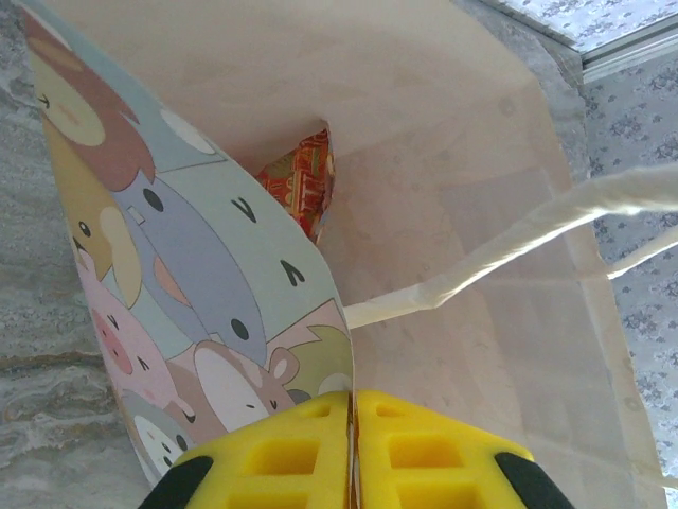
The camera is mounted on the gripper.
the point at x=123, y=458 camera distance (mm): 284
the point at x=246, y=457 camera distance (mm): 64
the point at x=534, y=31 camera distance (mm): 630
